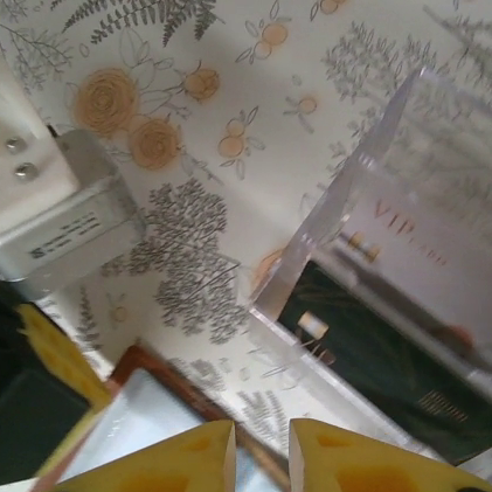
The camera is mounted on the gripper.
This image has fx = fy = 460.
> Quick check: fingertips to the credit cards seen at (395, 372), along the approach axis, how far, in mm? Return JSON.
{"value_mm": 65}
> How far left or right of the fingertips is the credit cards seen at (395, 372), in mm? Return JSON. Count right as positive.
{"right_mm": 50}
